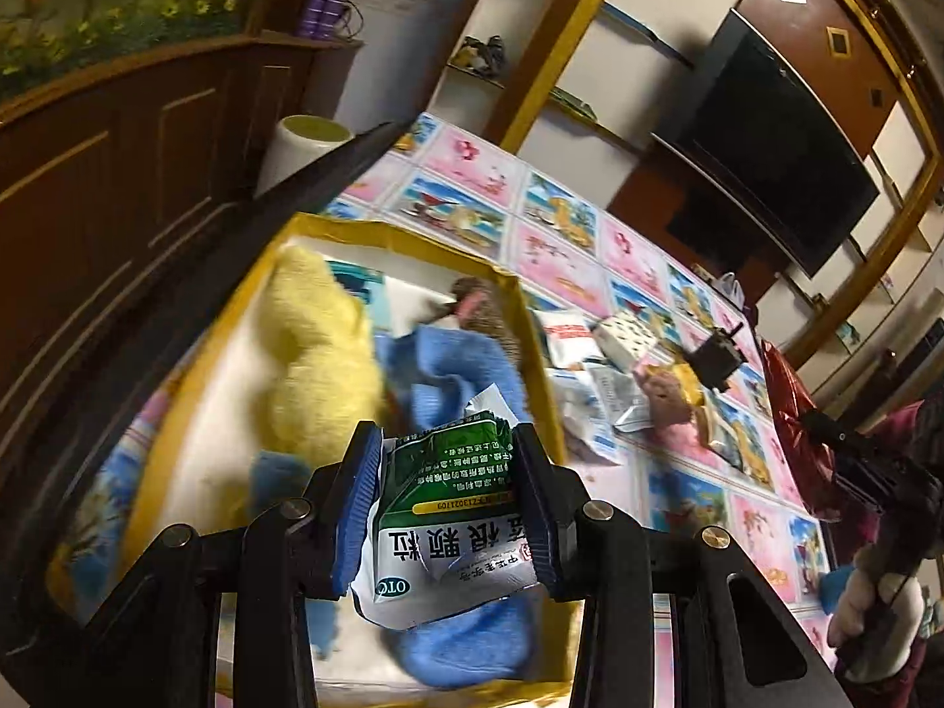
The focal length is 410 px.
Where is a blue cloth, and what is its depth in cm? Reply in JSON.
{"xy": [435, 369], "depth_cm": 19.4}
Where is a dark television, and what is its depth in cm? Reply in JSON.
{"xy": [746, 122], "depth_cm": 111.0}
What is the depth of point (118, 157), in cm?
64.9
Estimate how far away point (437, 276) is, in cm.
31.8
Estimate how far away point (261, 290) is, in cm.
23.5
